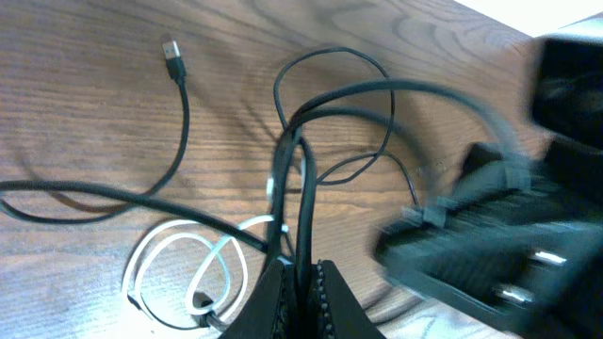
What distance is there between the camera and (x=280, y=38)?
0.339 meters

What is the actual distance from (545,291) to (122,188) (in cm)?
27.6

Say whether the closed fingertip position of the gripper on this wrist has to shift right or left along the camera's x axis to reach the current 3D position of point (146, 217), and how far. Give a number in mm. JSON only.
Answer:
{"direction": "left", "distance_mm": 129}

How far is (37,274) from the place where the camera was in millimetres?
211

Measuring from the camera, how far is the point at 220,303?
0.281 m

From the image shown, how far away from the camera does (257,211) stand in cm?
31.0

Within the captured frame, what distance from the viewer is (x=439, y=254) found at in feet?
0.405

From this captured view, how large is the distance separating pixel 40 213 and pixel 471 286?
272 mm

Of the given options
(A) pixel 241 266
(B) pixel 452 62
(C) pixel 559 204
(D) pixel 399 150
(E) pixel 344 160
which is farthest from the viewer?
(B) pixel 452 62

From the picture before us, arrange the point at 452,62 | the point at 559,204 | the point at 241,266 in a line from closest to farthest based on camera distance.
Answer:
the point at 559,204 < the point at 241,266 < the point at 452,62

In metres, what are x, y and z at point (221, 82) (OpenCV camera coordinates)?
(-0.080, -0.085, 0.297)

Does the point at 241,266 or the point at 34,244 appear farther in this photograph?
the point at 241,266

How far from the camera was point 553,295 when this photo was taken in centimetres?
13.2

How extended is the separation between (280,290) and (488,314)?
0.366 ft

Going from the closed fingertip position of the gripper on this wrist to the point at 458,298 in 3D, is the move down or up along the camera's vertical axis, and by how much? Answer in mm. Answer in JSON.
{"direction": "down", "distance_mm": 22}

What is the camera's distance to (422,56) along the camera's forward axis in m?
0.492

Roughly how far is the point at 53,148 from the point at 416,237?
0.825ft

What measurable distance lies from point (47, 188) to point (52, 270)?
0.192 feet

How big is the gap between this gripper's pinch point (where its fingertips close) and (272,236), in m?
0.219

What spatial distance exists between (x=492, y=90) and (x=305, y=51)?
0.470 metres

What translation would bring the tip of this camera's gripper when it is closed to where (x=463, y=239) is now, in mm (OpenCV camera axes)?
(64, -6, 26)

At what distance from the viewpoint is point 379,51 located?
0.432 m

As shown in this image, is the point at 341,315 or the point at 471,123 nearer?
the point at 341,315

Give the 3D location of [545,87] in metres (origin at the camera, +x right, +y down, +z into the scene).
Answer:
(0.107, -0.036, 0.133)

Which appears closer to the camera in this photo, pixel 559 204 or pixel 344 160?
pixel 559 204

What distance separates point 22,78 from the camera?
21.3 centimetres

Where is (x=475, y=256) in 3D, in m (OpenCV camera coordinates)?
(0.070, 0.036, 0.124)
